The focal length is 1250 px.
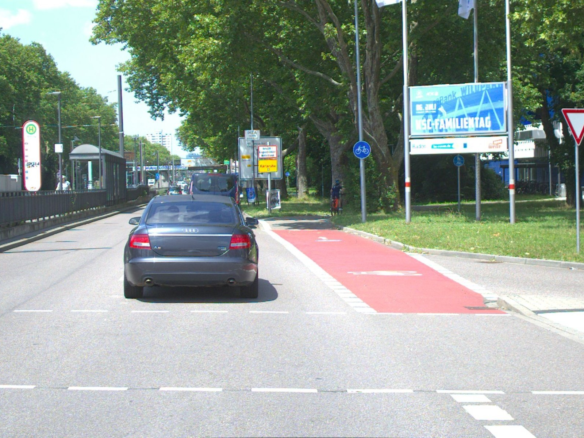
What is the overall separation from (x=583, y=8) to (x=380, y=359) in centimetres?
2176

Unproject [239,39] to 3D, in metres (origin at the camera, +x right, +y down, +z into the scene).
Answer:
(-2.00, -6.79, 47.62)

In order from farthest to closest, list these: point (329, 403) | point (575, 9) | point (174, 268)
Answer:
point (575, 9)
point (174, 268)
point (329, 403)

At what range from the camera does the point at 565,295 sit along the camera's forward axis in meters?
18.2

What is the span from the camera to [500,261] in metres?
25.0

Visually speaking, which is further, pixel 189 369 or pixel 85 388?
pixel 189 369

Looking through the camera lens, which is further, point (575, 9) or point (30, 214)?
point (30, 214)

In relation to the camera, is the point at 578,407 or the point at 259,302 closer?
the point at 578,407

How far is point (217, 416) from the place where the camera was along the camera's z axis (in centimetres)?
838

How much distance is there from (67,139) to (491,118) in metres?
17.1

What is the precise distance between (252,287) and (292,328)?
9.59ft

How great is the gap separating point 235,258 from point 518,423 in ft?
26.5

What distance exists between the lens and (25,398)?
8948 mm

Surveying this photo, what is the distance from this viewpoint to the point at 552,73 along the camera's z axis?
62.7 metres

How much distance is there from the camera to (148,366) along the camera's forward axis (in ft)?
34.6

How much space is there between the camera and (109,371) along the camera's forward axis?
10.4 meters

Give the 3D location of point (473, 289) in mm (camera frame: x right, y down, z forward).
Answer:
(2759, 1065, 18970)

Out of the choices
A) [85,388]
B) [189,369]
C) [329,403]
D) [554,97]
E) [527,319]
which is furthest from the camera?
[554,97]

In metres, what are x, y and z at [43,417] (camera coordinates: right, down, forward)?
(-1.64, 1.30, 8.28)

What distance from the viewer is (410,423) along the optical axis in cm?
822

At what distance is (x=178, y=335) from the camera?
12.7 metres

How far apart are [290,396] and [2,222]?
74.7 feet

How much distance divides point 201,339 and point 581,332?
420 centimetres
